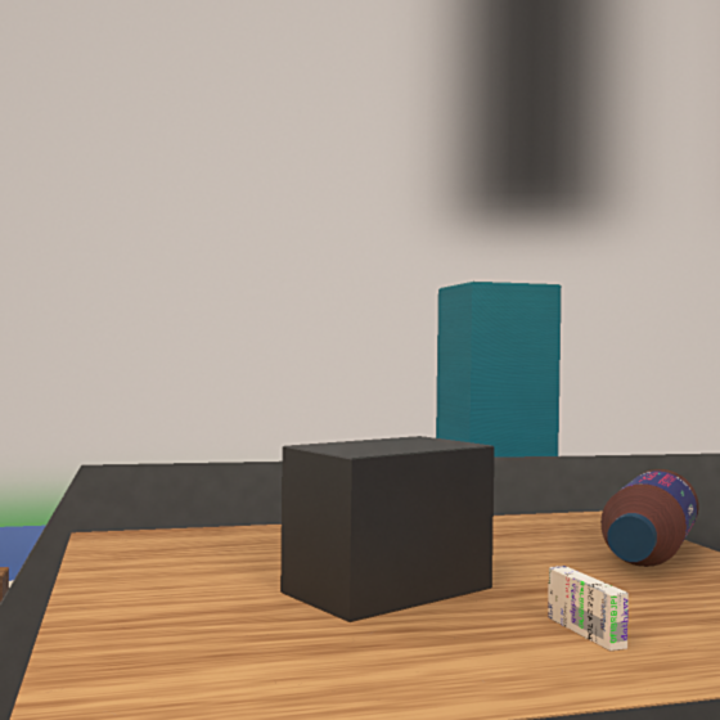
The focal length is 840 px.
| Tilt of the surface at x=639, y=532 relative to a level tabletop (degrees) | 90° |
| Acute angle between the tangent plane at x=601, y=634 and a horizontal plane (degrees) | 90° |
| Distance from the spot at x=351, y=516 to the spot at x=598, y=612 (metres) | 0.138 m |
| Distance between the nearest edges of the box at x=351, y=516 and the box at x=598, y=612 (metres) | 0.059 m |
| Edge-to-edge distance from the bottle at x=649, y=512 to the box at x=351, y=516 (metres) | 0.085 m |
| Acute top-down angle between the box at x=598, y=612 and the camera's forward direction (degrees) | 21° |
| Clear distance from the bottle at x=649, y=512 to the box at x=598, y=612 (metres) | 0.095 m |
